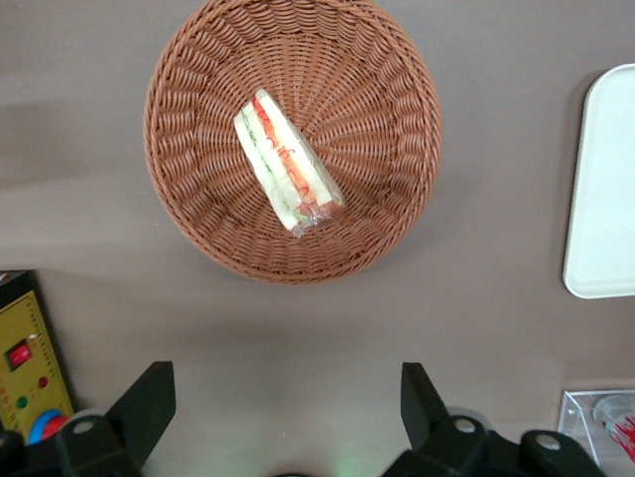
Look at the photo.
Q1. In this picture, how far from the camera is the yellow panel near <28, 368>? Tell me briefly.
A1. Roughly 47.1 cm.

Q2. How far would I have to move to get from pixel <198, 106> to pixel <84, 273> in a straight line? Tell me briefly.
A2. Straight line: 26.7 cm.

Q3. Is pixel <499, 266> nearer than 60 cm to the camera or not?
A3. Yes.

